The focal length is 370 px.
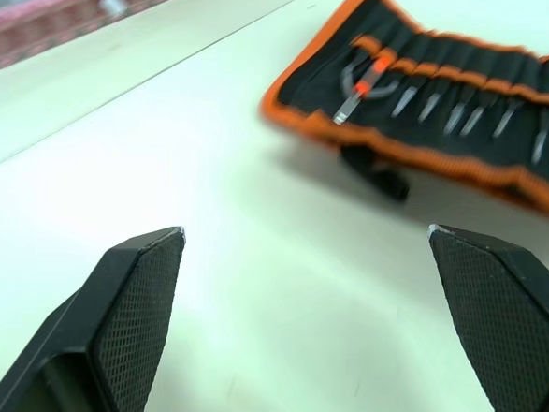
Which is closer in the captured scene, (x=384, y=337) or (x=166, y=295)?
(x=166, y=295)

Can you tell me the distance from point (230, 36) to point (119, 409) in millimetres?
273

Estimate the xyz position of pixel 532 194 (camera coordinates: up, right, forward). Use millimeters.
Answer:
(5, 105, 147)

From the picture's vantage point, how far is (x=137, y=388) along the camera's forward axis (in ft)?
0.232

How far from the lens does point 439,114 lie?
0.197 meters

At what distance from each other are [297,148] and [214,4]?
0.209 m

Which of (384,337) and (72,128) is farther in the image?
(72,128)

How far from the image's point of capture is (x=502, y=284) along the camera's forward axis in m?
0.070

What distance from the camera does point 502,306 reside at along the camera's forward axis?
0.070 meters

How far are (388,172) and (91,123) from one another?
17.1 cm

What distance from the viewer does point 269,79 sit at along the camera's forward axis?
23.7 centimetres

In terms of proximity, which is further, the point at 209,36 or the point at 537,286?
the point at 209,36

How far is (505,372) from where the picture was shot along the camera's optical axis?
7.0cm

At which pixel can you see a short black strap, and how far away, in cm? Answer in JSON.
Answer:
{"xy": [375, 172], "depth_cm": 17.7}

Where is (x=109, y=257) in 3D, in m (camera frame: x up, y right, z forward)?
(-0.010, -0.032, 0.072)

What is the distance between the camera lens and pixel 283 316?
13.5cm

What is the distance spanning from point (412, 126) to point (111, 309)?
17.3 cm

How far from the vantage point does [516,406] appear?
2.63 inches
